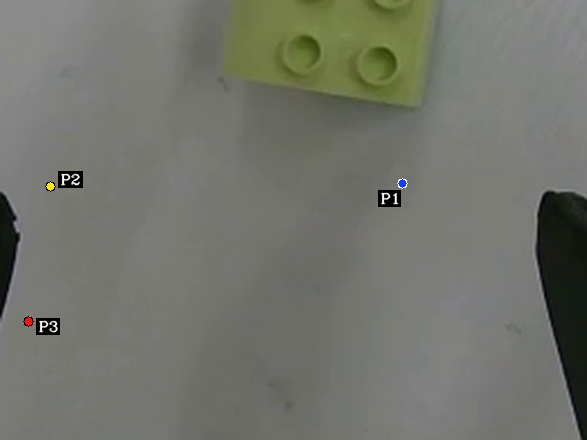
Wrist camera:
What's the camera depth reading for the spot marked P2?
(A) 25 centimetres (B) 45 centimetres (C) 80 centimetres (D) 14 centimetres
A

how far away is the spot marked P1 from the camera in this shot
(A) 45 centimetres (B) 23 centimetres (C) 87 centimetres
B

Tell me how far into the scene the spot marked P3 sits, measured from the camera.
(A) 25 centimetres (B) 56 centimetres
A

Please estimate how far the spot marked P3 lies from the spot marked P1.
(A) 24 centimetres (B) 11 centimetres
B

